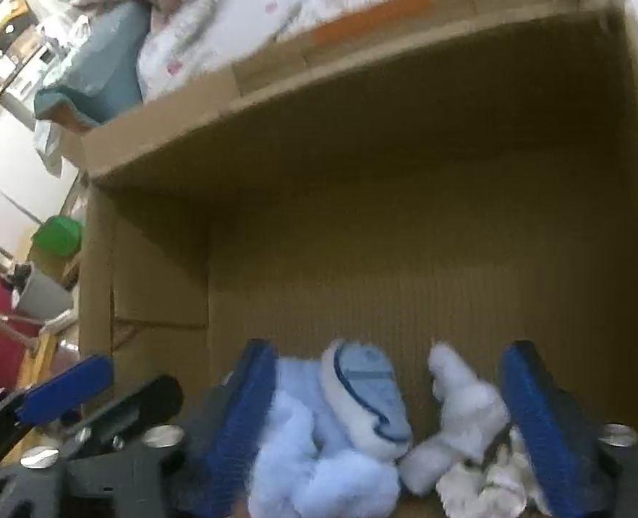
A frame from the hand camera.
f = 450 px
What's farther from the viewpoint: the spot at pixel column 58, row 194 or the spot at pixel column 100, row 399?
the spot at pixel column 58, row 194

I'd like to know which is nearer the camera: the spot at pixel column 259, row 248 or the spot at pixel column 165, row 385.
the spot at pixel column 165, row 385

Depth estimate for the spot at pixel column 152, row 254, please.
~11.1 inches

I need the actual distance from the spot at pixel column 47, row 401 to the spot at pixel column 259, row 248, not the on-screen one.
~6.6 inches

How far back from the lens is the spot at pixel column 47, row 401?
~7.2 inches

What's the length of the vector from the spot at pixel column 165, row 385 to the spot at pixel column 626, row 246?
~8.2 inches

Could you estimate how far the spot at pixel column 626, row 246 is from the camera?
~6.6 inches

